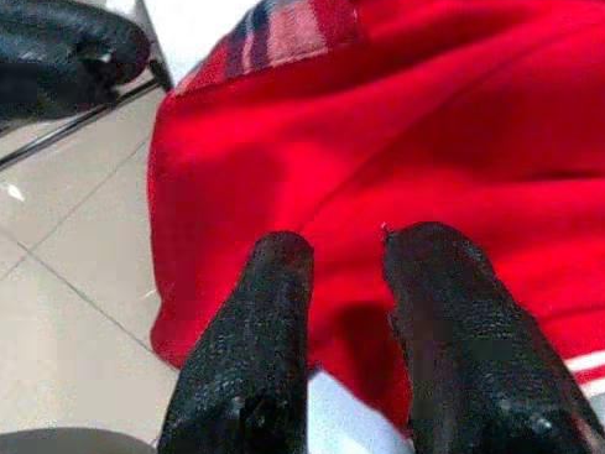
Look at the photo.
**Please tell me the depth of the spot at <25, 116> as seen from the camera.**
Approximately 13.2 cm.

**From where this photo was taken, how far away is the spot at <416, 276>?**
Approximately 8.3 cm.

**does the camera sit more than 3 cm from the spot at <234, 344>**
Yes.

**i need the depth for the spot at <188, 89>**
Approximately 18.6 cm.

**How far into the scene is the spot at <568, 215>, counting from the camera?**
Approximately 11.9 cm.

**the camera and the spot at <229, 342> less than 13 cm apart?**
Yes.

